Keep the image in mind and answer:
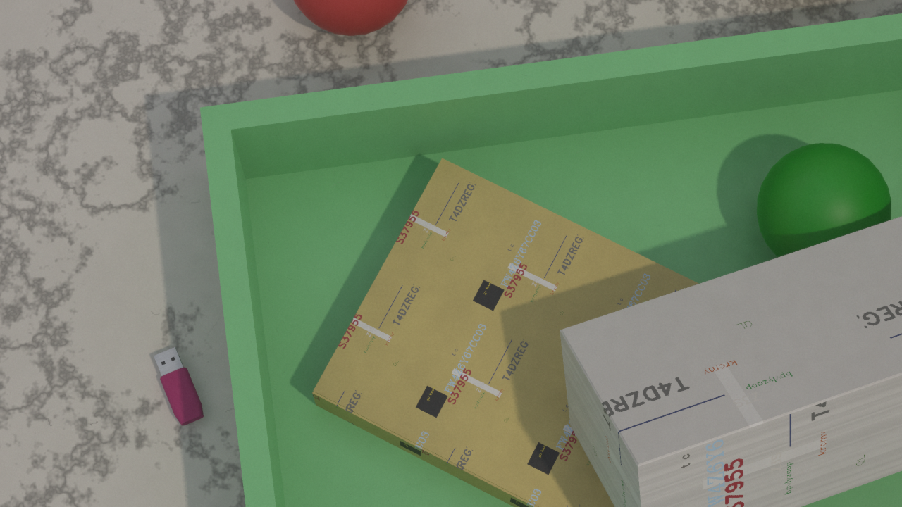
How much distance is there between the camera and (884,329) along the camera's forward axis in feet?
2.729

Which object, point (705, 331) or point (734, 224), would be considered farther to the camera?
point (734, 224)

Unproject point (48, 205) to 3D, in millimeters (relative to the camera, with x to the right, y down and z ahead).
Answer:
(-211, -25, 968)

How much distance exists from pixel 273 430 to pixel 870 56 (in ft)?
1.160

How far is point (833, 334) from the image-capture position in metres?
0.833

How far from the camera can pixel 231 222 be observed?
887mm

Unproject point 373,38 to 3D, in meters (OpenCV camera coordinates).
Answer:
(-0.042, -0.116, 0.997)

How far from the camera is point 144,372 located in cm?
94.1

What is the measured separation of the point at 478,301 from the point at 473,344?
0.022 m

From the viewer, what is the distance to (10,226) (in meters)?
0.964

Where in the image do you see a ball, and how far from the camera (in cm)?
[819, 197], 89.9 cm

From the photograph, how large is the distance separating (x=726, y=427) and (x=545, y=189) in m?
0.213

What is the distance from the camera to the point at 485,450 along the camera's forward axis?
2.947 ft

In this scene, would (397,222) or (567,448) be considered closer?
(567,448)

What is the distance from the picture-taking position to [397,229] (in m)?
0.962

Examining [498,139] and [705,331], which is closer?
[705,331]

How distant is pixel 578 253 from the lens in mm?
929

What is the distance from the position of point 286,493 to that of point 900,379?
0.307 meters
